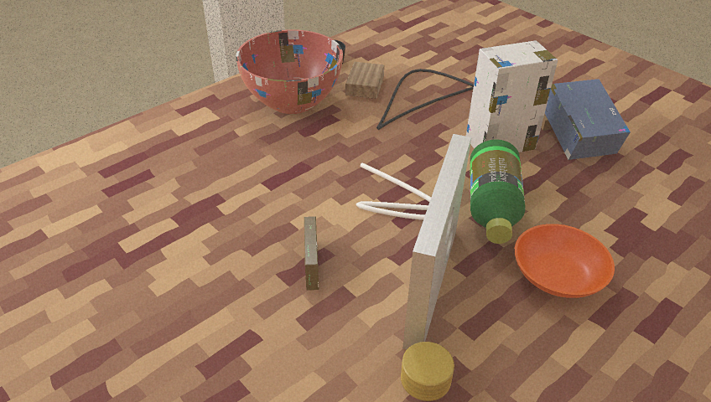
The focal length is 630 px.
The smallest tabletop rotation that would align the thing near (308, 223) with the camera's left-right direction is 86°.
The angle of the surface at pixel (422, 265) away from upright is 0°.
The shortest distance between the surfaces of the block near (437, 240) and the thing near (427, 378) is 0.5cm.
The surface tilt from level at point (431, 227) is 0°.
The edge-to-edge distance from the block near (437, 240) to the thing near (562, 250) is 7.2cm.
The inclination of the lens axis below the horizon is 41°.
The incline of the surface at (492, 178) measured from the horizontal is 19°.
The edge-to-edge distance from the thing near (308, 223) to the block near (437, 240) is 11.1cm.
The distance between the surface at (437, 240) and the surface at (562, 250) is 25.9cm.
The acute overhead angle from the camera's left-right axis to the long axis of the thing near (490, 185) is 83°.
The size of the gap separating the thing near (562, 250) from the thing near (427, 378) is 14.0cm.
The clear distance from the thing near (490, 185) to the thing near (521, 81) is 4.1cm.
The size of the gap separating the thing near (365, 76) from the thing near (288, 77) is 2.5cm.
